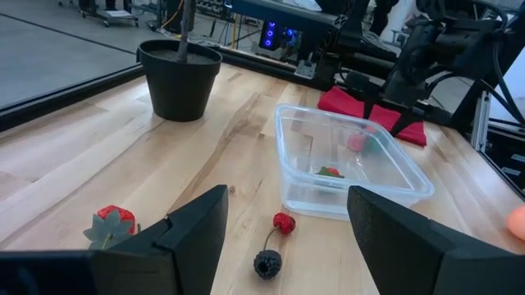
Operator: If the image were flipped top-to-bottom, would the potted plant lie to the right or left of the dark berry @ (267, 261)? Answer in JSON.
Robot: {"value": "left"}
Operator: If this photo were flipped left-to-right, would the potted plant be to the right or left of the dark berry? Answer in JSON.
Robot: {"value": "right"}
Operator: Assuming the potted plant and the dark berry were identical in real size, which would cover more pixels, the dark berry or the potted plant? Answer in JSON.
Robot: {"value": "the dark berry"}
